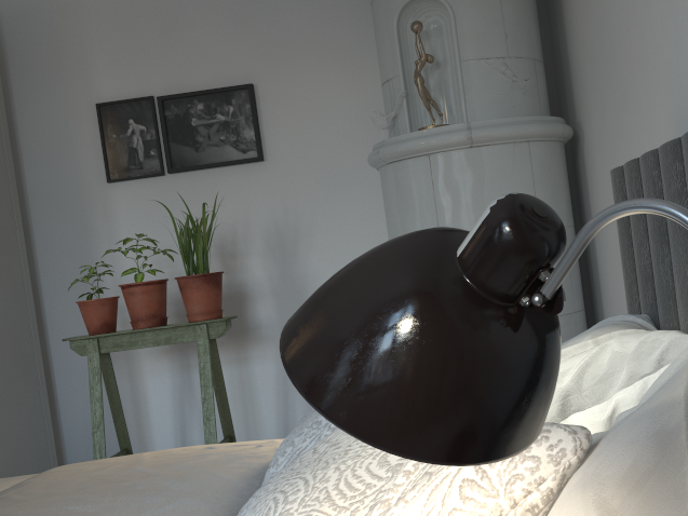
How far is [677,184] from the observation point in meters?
1.56

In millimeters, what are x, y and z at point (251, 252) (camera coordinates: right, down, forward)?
(-398, -24, 4180)

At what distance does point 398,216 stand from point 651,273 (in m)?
1.69

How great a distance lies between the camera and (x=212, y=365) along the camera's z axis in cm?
380

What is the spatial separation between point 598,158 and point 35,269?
2476 mm

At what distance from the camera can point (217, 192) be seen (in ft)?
13.8

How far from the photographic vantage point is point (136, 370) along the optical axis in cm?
424

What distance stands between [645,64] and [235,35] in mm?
2215

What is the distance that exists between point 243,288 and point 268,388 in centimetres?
44

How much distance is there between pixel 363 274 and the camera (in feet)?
1.63

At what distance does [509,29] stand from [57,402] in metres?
2.49

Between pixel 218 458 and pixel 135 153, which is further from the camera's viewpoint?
pixel 135 153

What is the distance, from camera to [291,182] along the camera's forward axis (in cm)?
416

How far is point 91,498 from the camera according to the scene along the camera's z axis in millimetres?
1447

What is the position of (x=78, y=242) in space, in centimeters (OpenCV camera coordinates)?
(-115, -7, 426)

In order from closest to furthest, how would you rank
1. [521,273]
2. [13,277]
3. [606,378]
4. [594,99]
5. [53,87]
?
[521,273]
[606,378]
[594,99]
[13,277]
[53,87]

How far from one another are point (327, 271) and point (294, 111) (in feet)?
2.30

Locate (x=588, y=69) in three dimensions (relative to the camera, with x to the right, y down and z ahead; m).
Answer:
(0.83, -0.64, 3.23)

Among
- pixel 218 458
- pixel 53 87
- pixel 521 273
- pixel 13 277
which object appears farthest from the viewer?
pixel 53 87

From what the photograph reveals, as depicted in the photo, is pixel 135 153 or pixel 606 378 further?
pixel 135 153

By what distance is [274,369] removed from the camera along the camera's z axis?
417cm

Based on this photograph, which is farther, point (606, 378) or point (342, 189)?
point (342, 189)

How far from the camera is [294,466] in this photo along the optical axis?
1194 millimetres
